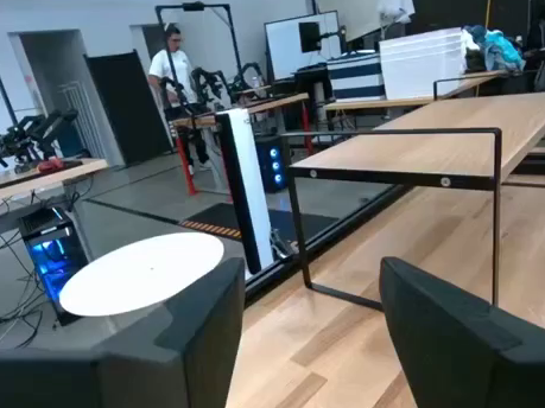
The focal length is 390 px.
Q1. How far off is the spot at pixel x=21, y=318 from whoever took this picture?
Options: 8.8 metres | 2.2 metres | 4.4 metres | 1.1 metres
A1. 2.2 metres

Q2. Which is at less depth: the spot at pixel x=71, y=53 or the spot at pixel x=10, y=195?
Options: the spot at pixel x=10, y=195 | the spot at pixel x=71, y=53
A2. the spot at pixel x=10, y=195

Q3. The spot at pixel x=94, y=71 — depth?
Options: 5.6 metres | 24.5 metres | 11.7 metres | 2.7 metres
A3. 5.6 metres

Q4. I want to know how far the spot at pixel x=87, y=63 is from the camera.
Options: 5.5 metres | 2.7 metres
A4. 5.5 metres

Q5. Work out how far the spot at pixel x=18, y=303 is from the camera's viewpoint.
Options: 2.4 metres | 1.2 metres | 4.9 metres
A5. 2.4 metres

